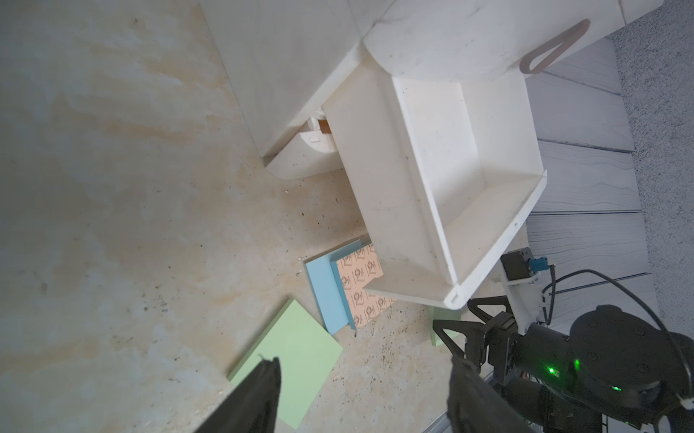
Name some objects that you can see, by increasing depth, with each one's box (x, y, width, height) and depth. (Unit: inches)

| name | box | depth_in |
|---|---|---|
| light green square block | [228, 299, 115, 130] | 8.9 |
| light blue book | [305, 240, 57, 95] | 10.1 |
| orange patterned book | [332, 244, 62, 85] | 10.5 |
| white drawer cabinet | [324, 59, 222, 250] | 10.9 |

